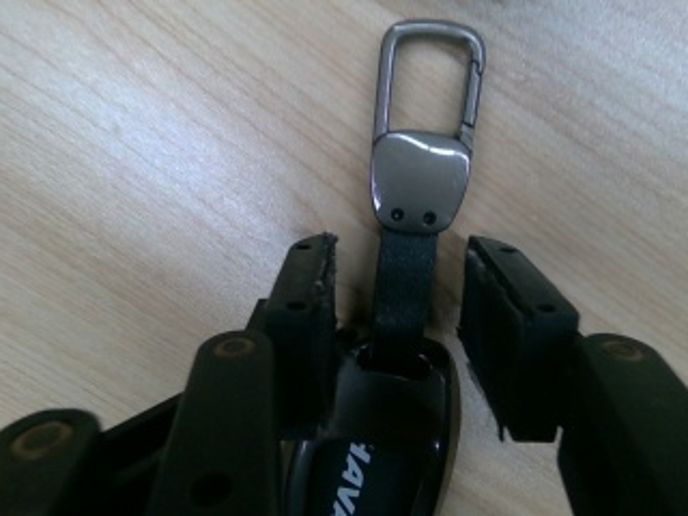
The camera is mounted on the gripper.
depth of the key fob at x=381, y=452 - 3.4 inches.
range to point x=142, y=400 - 5.1 inches.
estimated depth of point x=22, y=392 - 5.2 inches.
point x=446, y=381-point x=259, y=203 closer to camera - Point x=446, y=381.
